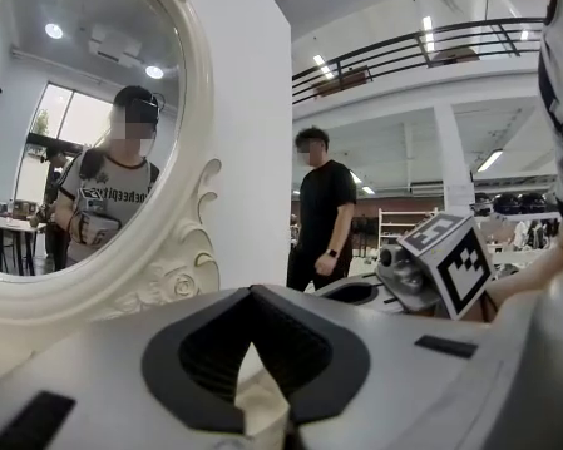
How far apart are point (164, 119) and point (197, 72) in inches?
4.39

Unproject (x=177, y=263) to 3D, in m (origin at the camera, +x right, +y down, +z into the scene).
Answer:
(-0.158, 0.065, 0.264)

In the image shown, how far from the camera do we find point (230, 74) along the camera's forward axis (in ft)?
1.067

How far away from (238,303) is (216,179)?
0.277m

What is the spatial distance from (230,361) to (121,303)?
0.215m

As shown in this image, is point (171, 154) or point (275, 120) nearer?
point (171, 154)

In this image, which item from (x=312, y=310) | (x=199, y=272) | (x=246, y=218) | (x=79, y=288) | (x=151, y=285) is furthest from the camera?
(x=246, y=218)

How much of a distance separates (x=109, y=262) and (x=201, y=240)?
0.147 meters

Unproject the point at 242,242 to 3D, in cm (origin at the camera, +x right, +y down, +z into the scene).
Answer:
(-8.2, 3.9, 40.3)

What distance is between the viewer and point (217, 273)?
335mm

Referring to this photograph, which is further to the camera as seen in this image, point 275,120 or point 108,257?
point 275,120

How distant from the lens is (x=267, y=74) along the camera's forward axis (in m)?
0.446

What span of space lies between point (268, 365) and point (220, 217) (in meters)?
0.279

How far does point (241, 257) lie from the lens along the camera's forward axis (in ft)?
1.318

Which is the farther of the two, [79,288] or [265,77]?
[265,77]

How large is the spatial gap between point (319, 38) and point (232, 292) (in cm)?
297.2

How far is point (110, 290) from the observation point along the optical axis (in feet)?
0.587

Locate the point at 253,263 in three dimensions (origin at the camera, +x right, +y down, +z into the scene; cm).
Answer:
(-6.3, 9.2, 44.3)

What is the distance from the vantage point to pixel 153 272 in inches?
9.11

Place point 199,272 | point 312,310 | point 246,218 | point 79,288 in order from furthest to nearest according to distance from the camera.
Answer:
point 246,218, point 199,272, point 79,288, point 312,310

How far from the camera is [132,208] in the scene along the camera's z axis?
210 mm

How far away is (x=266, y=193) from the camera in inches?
18.45

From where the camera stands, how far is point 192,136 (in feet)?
0.857
